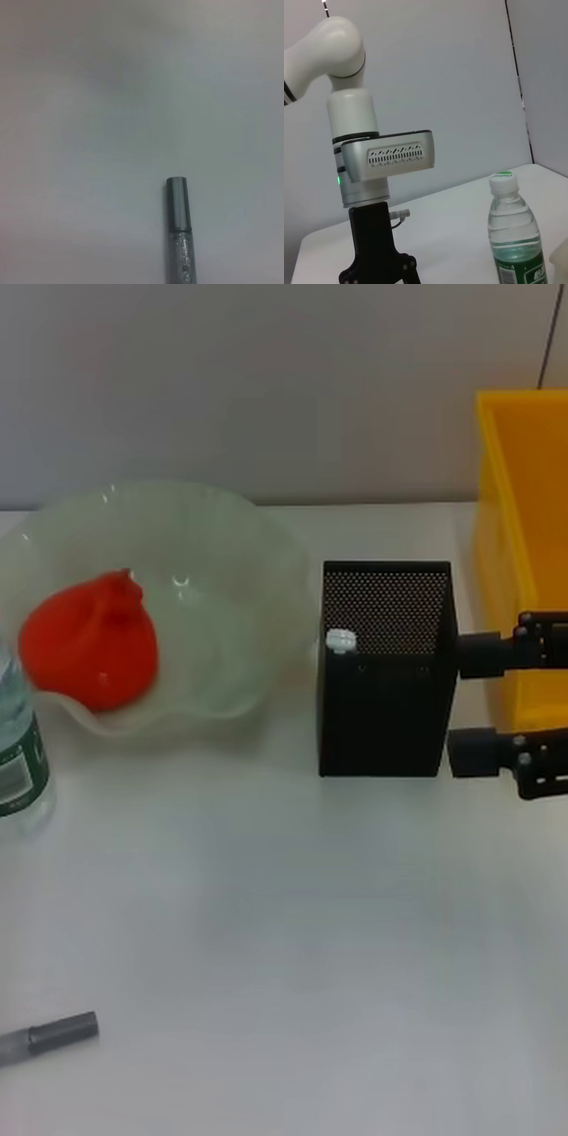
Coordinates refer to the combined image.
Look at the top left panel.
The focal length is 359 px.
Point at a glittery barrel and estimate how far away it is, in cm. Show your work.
Pixel: (180, 260)
Endpoints: (169, 258), (194, 257)
Apparent span = sqrt((194 - 169)**2 + (258 - 257)**2) = 25 px
True span ~ 1.5 cm
Depth = focal length * true span / apparent span = 359 * 1.5 / 25 = 21.5 cm
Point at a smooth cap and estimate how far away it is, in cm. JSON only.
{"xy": [178, 204], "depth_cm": 21.8}
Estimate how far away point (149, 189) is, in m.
0.226
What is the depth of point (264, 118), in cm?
25.5
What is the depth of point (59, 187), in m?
0.217
